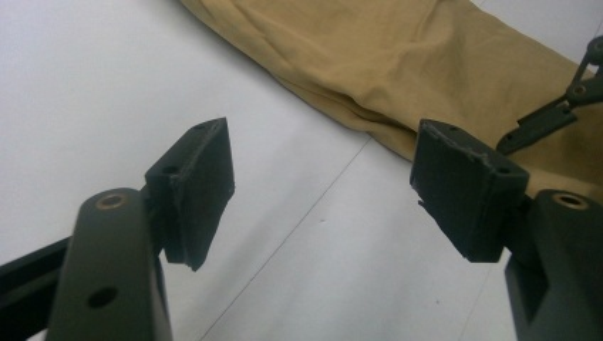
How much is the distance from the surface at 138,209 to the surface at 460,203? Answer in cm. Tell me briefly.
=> Roughly 8.4 centimetres.
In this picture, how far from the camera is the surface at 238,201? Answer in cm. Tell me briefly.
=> 15.8 centimetres or so.
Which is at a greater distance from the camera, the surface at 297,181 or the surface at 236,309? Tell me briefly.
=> Looks like the surface at 297,181.
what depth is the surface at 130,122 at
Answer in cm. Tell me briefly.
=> Around 17.0 centimetres.
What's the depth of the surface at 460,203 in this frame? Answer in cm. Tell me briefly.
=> Depth: 8.6 centimetres.
